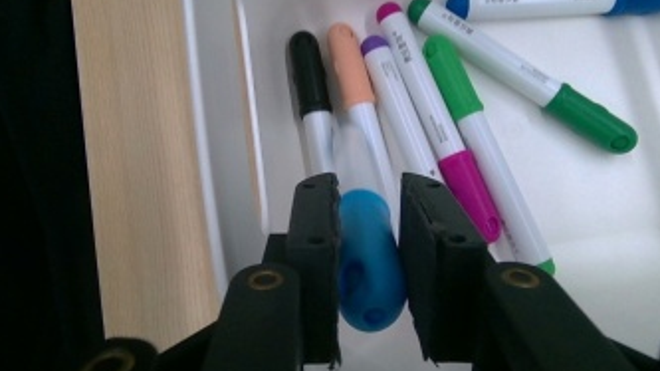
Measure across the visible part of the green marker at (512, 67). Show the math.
Actual size ≈ 13.7 cm
Opposite edges: (412, 1), (631, 147)
Size in pixels = √((631 − 412)² + (147 − 1)²) = 263 px
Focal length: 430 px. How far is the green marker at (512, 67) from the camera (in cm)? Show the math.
Depth = focal length × actual size ÷ size in pixels = 430 × 13.7 ÷ 263 = 22.4 cm
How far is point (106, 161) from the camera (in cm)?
23.2
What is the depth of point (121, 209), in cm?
22.7
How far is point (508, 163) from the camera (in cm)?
23.1
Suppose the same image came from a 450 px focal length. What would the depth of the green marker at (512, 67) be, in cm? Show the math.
Depth = focal length × actual size ÷ size in pixels = 450 × 13.7 ÷ 263 = 23.4 cm
